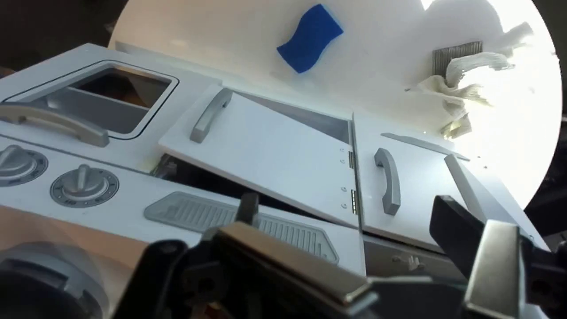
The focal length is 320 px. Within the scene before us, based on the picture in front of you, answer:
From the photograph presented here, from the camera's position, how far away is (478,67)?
1.788 feet

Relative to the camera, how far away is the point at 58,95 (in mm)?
480

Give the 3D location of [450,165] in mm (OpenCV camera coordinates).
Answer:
(274, 7, 538)

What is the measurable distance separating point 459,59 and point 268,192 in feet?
1.432

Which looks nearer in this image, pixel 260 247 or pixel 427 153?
pixel 260 247

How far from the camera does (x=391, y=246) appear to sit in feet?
1.211

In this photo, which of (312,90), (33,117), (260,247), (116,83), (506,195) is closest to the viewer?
(260,247)

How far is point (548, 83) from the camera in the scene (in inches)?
23.60

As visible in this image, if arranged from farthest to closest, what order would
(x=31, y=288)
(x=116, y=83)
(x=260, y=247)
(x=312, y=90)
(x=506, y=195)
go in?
(x=312, y=90), (x=116, y=83), (x=506, y=195), (x=31, y=288), (x=260, y=247)

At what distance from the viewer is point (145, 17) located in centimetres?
62.6

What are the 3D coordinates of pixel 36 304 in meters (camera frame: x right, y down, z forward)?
(-0.213, 0.123, 0.279)

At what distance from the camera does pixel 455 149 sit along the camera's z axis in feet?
1.935

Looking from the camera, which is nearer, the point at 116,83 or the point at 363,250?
the point at 363,250

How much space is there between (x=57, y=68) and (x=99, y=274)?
0.370 metres

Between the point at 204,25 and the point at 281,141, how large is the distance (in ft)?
1.059

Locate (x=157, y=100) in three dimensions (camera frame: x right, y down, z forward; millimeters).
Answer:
(-199, -94, 504)

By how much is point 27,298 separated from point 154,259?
0.268 metres

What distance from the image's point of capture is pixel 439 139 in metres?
0.610

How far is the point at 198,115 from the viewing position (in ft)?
1.338

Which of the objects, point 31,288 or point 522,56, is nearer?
point 31,288

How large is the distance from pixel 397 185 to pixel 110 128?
0.383 meters

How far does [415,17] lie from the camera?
56.8 centimetres

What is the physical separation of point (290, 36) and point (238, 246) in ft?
1.870
